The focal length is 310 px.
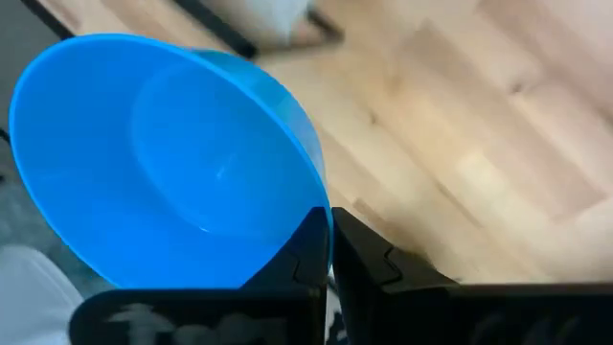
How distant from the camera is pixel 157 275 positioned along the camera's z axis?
139 mm

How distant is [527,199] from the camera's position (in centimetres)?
28.7

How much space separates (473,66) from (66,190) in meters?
0.290

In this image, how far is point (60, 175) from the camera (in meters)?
0.123

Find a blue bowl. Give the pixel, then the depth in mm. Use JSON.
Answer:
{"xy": [169, 157], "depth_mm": 148}

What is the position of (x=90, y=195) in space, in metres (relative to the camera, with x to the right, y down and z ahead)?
(-0.092, 0.010, 0.133)

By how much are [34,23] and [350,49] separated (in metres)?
0.427

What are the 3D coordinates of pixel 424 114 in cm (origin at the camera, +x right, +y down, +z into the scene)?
(11.1, -5.3, 28.7)

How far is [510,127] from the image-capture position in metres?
0.268

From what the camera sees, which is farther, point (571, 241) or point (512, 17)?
point (571, 241)

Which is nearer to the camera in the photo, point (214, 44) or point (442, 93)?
point (442, 93)

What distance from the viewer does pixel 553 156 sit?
0.266 metres

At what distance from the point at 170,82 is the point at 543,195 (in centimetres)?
31.7

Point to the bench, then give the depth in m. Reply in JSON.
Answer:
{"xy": [460, 125], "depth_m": 0.281}

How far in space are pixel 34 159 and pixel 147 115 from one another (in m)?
0.043

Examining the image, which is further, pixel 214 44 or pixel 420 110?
pixel 214 44

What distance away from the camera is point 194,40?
0.337 meters

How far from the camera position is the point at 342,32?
0.284 metres

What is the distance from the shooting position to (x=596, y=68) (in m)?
0.234
